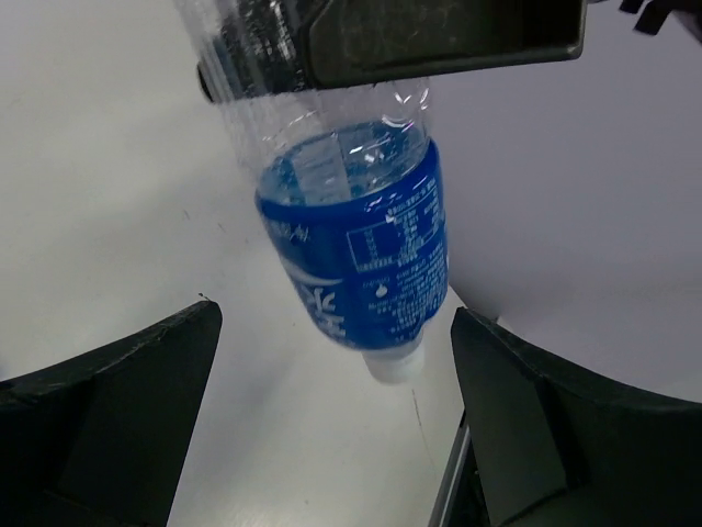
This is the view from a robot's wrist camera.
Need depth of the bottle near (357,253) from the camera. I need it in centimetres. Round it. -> 14
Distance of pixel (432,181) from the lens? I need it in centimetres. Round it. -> 14
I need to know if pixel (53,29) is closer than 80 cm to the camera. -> yes
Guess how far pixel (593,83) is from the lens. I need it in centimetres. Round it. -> 51
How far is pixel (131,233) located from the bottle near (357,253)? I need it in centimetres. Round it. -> 30
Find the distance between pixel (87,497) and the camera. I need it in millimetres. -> 78
